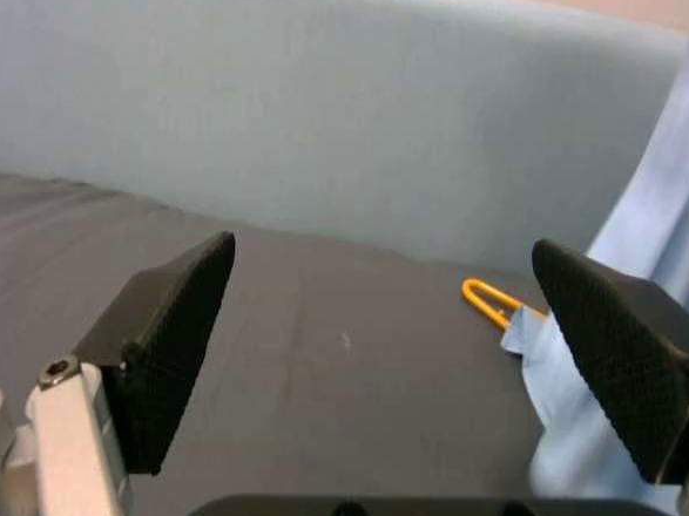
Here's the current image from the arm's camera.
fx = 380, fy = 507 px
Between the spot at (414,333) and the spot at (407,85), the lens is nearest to the spot at (414,333).
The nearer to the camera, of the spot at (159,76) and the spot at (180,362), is the spot at (180,362).
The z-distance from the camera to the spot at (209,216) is 76.6 centimeters.
